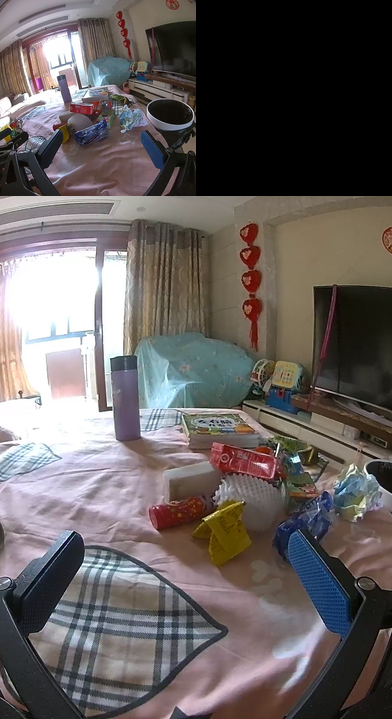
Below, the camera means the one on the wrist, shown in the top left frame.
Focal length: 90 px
Prompt: What is the depth value of the lined trash bin at 170,120?
Response: 0.321 metres

Prompt: Say the depth of the blue wrapper at 91,134.
Response: 0.228 metres

Prompt: Tell me the distance from the viewpoint to the point at 89,28.
Response: 2.099 metres

Prompt: Which is the far one, the point at 47,152 or the point at 55,41?
Response: the point at 55,41

Prompt: What's the range from the camera to the point at 53,68?
Response: 3.488 metres

Prompt: The point at 28,131 vs the point at 48,156: how much deeper into the scene is the first?
Response: 0.279 metres

Prompt: Estimate the camera's range to the point at 43,34.
Response: 1.920 metres

Prompt: Say how far the blue wrapper at 91,134 is from the lined trash bin at 170,120.
Response: 0.360 metres

